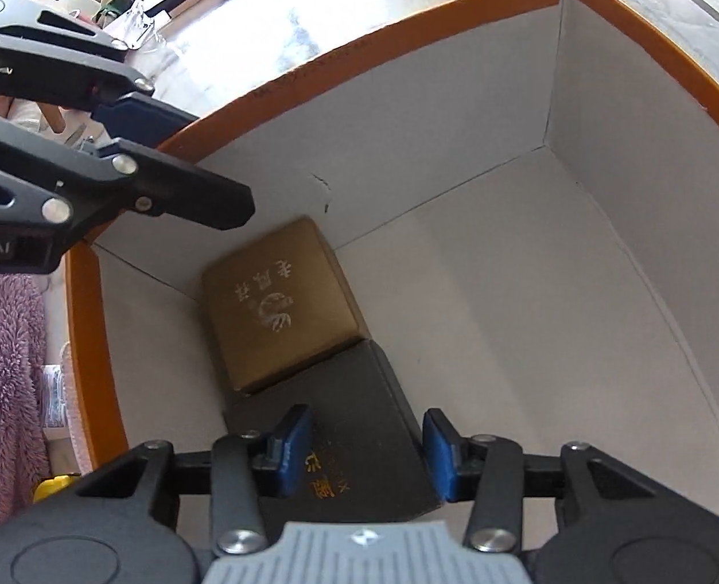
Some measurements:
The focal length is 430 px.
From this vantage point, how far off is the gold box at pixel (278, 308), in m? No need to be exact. Maybe 0.17 meters.
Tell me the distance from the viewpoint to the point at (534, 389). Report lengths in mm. I'd estimate 180 millimeters.
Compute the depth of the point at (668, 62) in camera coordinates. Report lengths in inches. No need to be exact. 4 inches, roughly.
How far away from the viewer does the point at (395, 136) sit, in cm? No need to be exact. The point at (395, 136) sits about 17 centimeters away.
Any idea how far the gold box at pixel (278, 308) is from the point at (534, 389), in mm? About 118 millimeters apart.
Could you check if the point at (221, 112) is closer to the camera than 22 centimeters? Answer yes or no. yes
